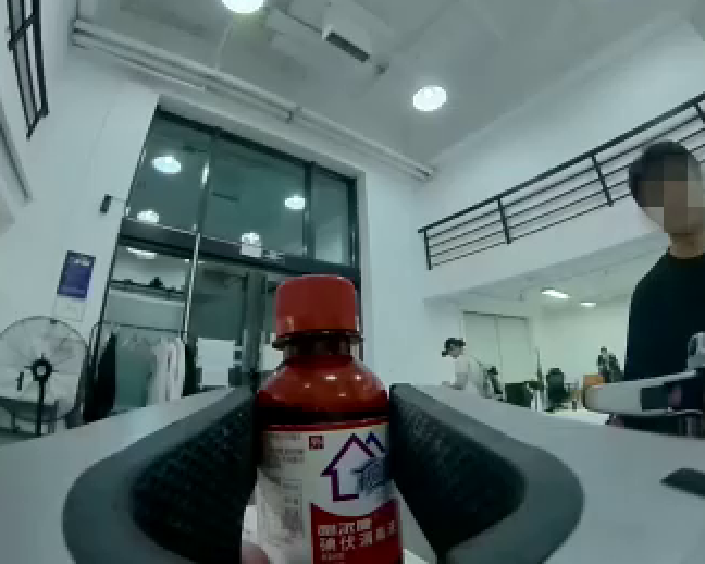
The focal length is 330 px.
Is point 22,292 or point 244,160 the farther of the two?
point 244,160

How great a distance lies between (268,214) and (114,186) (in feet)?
7.53

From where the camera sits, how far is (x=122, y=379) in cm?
305.7

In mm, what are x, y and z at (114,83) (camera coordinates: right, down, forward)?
(-3103, -2515, 3154)

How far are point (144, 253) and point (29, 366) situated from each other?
195.5cm

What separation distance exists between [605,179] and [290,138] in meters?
4.83

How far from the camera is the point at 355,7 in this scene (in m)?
3.43

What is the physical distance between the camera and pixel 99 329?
9.179ft

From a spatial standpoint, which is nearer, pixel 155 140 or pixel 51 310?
pixel 51 310

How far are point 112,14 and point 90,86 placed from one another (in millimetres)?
1471

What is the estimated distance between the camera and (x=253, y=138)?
4.76 meters

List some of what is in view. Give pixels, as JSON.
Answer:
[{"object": "bottle", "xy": [325, 484]}]

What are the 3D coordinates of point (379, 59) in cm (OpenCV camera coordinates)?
(53.3, -374.3, 482.9)

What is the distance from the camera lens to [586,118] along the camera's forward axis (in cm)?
433.8

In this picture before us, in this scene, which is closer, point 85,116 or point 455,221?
point 85,116

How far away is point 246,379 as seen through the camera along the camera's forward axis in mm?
4088

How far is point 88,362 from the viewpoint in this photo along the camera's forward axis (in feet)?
8.65

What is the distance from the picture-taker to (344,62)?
4.14 m
